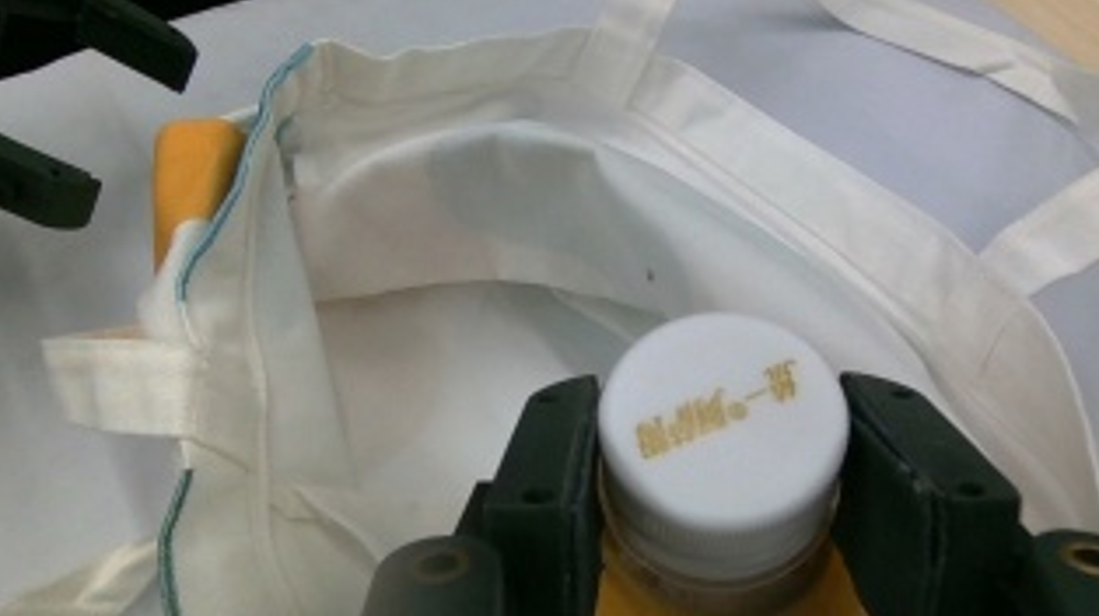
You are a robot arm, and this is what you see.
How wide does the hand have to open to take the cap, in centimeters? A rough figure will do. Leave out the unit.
3
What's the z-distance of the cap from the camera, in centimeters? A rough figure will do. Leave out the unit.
9
